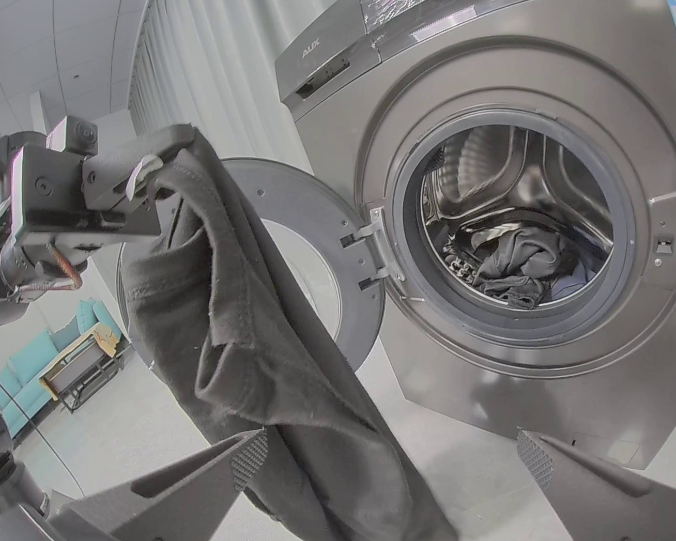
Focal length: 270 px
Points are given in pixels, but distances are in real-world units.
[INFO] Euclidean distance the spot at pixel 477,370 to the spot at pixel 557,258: 24.1 cm
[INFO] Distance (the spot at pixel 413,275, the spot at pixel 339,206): 16.3 cm
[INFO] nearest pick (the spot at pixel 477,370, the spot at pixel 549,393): the spot at pixel 549,393
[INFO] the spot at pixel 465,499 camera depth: 37.7 cm
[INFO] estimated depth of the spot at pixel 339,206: 40.5 cm
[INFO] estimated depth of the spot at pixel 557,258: 34.5 cm
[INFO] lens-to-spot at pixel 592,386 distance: 25.6 cm
